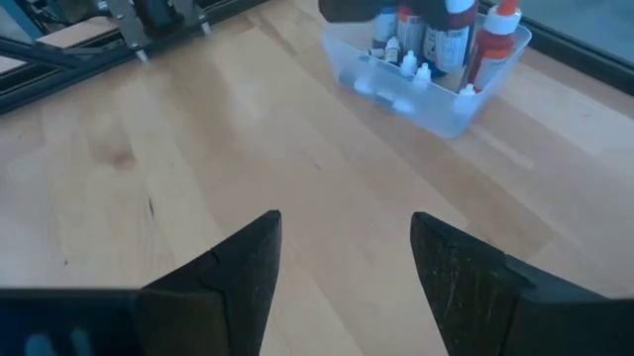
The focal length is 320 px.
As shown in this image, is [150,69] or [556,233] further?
[150,69]

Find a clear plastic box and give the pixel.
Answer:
(435,99)

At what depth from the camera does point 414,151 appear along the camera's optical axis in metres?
0.33

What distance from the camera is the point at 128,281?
0.28 meters

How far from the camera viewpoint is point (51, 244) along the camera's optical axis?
312 millimetres

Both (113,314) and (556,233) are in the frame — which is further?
(556,233)

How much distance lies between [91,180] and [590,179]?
0.51 metres

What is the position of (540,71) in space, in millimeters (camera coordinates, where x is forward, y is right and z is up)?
(376, 268, 126)

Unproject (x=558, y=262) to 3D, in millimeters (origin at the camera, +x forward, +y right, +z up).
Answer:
(251, 193, -68)

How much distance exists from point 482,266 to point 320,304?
0.20 meters

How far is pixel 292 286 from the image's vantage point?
264 mm

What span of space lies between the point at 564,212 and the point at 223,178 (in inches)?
12.65

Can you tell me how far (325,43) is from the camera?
36.5 centimetres

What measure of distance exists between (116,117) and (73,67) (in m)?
0.12

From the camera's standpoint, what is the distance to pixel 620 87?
34.4 cm

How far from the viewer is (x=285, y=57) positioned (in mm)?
446

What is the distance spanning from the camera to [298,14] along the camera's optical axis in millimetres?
509

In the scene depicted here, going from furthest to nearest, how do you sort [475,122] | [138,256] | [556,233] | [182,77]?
[182,77]
[475,122]
[138,256]
[556,233]
